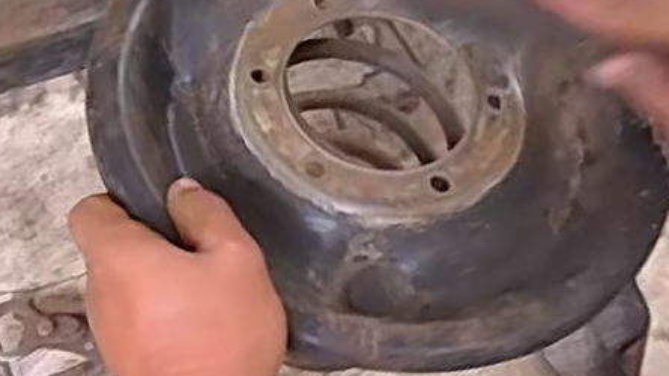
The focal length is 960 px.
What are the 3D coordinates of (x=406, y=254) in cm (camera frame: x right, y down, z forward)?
(3.0, 2.9, 43.7)

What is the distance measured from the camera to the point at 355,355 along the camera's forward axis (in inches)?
15.51

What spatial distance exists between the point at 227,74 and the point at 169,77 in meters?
0.030

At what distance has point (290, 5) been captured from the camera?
48.3 centimetres

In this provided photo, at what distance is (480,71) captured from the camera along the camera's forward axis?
482 mm

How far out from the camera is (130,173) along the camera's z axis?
41.3 centimetres

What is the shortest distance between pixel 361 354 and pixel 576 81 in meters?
0.193

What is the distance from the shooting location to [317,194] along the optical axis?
0.436 metres

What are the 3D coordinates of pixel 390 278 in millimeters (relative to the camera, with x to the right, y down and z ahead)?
(23, 40, 437)

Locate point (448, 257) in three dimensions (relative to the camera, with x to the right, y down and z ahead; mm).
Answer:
(49, 30, 440)

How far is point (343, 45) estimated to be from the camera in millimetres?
560

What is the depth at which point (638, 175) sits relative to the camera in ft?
1.514

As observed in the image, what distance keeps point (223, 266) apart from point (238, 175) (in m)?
0.085

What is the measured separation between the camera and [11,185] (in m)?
0.750

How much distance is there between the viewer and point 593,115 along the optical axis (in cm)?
49.5
